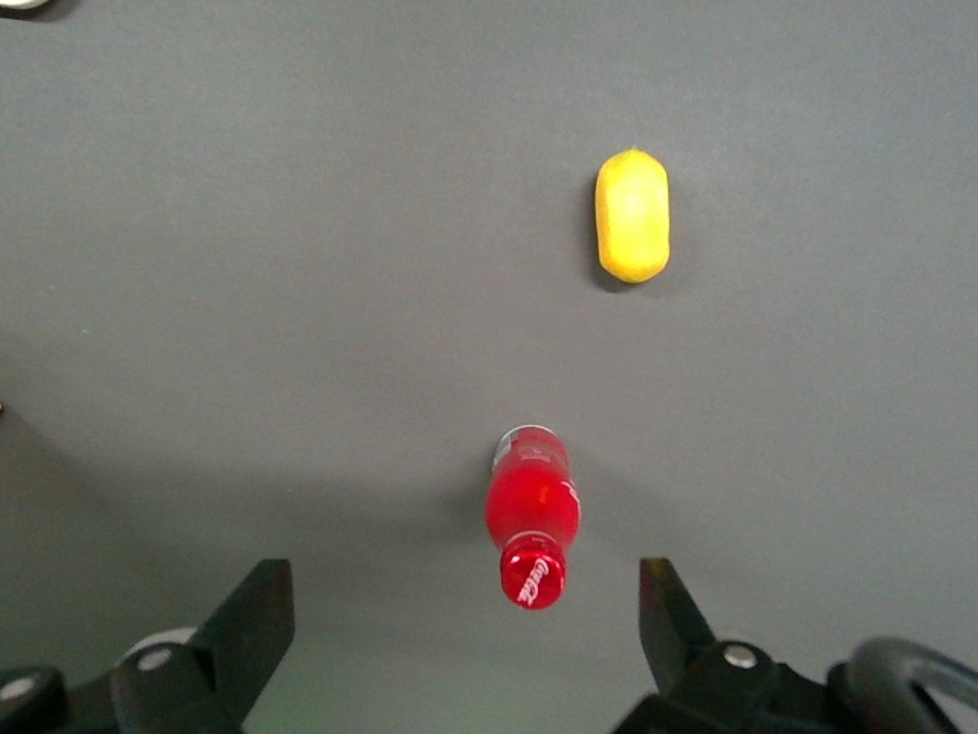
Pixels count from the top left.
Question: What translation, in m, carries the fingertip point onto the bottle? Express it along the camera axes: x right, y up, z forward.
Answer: [0.027, -0.014, 0.135]

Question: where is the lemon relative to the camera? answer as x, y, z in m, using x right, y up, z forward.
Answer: [0.084, 0.113, 0.361]

